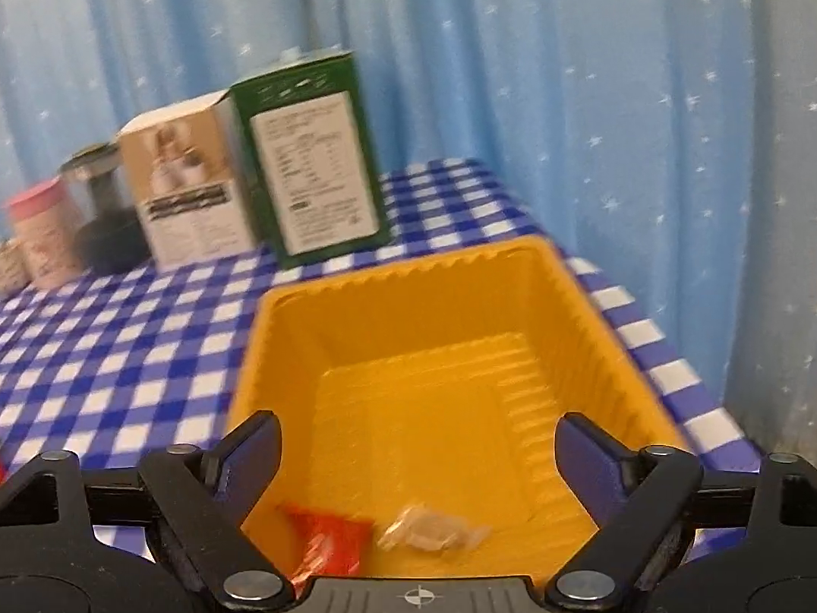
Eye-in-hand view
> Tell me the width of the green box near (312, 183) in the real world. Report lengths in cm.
13.0 cm.
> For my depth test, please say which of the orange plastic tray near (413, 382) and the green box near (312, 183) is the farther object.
The green box.
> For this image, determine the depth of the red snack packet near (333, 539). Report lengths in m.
0.248 m.
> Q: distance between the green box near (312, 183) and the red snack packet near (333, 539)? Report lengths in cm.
38.0 cm.
